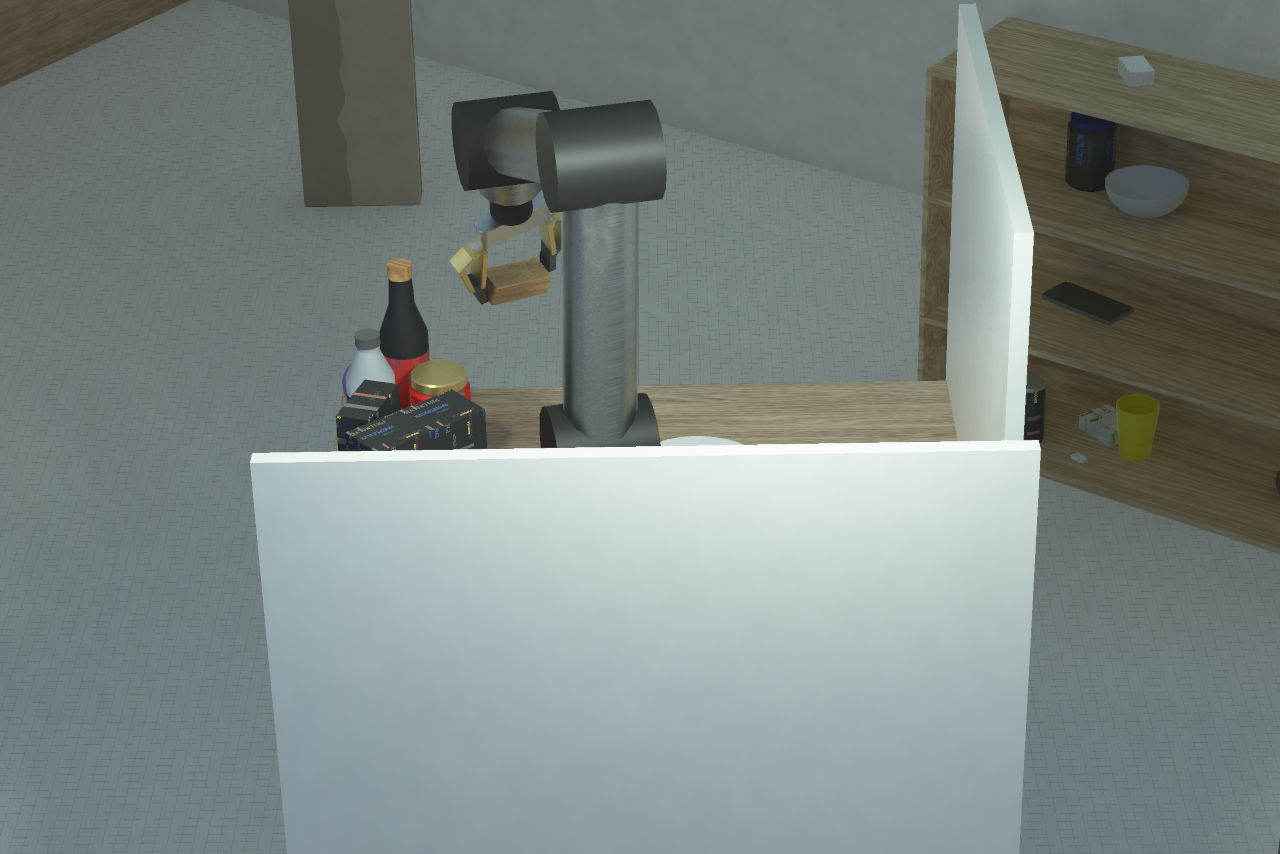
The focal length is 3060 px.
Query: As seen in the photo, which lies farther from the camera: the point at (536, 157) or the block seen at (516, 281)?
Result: The block seen at (516, 281)
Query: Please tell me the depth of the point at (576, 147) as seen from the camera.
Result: 3.13 metres
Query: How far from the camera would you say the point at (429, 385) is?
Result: 3.68 metres
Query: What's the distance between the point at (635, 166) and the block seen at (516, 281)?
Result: 0.67 metres
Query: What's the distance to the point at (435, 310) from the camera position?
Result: 6.10 metres
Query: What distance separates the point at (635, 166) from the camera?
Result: 3.15 metres
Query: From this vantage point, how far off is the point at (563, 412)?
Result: 3.37 metres
